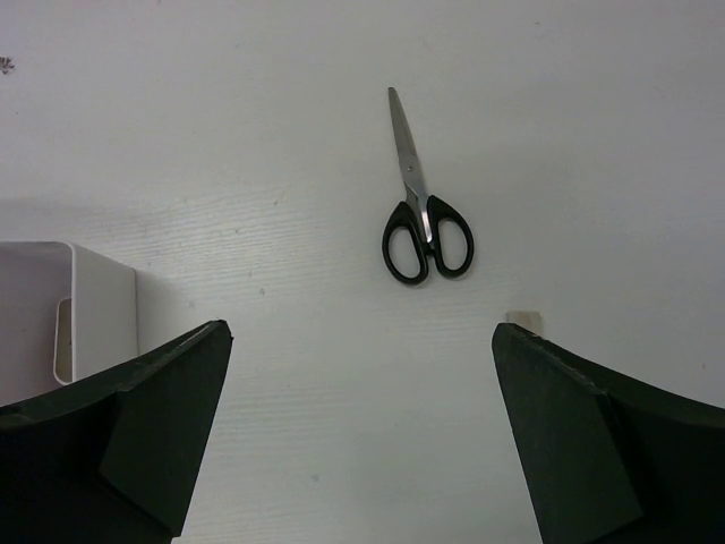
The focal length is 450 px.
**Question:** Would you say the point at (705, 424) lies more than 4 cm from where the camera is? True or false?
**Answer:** true

